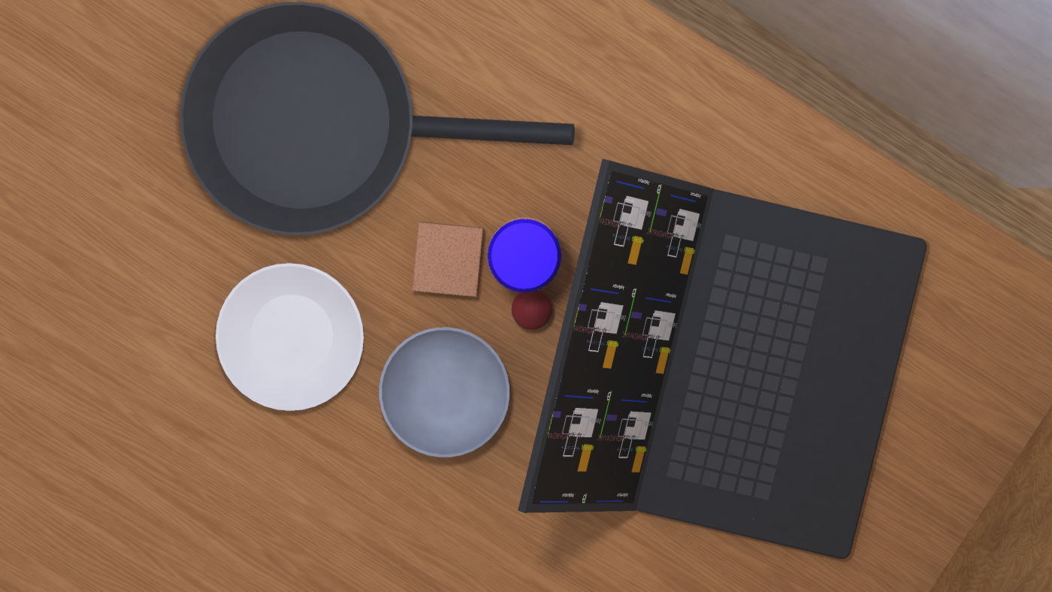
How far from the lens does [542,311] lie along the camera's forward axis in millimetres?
2023

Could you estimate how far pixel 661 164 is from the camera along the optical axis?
80.85 inches

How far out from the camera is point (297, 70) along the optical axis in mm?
2045

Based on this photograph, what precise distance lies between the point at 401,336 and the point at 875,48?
807 mm

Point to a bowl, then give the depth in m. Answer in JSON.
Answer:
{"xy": [444, 392], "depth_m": 2.064}

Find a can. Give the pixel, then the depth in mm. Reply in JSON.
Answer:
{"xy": [524, 255], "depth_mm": 1950}

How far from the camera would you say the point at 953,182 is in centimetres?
290.1

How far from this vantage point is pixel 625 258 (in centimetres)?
192.9

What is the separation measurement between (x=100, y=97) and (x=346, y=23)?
27.6cm

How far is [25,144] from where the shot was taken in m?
2.05

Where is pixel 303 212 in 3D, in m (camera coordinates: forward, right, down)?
(2.045, -0.233, -0.087)

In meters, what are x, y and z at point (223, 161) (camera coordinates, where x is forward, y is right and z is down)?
(2.051, -0.318, -0.141)

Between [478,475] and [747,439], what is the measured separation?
288 millimetres

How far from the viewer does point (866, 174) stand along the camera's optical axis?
2.05 m

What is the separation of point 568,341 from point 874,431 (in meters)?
0.39

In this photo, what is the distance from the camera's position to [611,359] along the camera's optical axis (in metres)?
1.95
